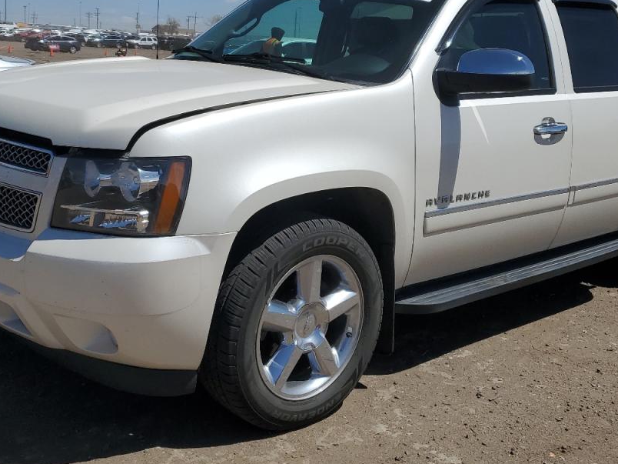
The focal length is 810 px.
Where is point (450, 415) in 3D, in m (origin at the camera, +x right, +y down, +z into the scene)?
(0.60, 0.77, 3.51)

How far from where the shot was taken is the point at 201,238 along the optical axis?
107 inches

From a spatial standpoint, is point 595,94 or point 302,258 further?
point 595,94

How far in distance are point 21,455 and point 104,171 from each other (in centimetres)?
112

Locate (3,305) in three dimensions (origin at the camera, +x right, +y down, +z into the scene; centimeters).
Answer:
(-111, 26, 293)

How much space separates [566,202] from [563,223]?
4.9 inches

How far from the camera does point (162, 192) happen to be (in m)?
2.66

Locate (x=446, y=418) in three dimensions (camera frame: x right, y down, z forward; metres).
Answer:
(0.58, 0.78, 3.48)

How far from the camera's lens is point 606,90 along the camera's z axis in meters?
4.46

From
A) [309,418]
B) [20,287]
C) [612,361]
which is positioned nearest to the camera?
[20,287]

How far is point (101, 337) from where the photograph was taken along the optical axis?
2807 mm

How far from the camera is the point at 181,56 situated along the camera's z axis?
4.38 meters

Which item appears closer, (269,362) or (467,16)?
(269,362)

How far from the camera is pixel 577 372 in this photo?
4062 millimetres

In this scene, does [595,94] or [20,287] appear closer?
[20,287]

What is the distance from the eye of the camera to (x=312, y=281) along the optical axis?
3155 millimetres

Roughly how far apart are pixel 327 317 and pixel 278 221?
1.51ft

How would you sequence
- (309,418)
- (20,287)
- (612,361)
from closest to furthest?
(20,287) → (309,418) → (612,361)

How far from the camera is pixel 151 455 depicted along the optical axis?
305 centimetres

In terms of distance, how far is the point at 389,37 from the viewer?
3713 millimetres

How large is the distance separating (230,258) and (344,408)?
0.98 meters

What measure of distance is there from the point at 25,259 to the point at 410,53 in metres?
1.85

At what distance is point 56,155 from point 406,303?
5.38 feet
